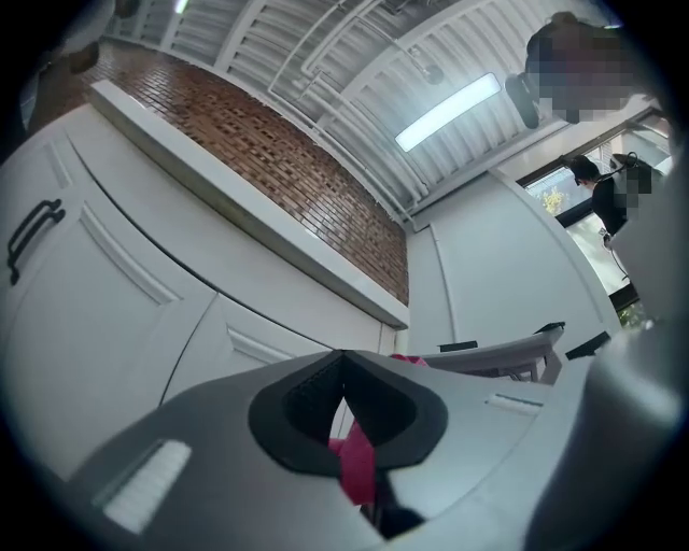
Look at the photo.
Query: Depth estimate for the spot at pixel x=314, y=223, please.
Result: about 102.1 cm
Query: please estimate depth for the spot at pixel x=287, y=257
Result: about 24.6 cm
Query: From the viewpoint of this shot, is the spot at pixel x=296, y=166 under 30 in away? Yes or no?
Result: no
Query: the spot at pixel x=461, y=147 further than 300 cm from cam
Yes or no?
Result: no
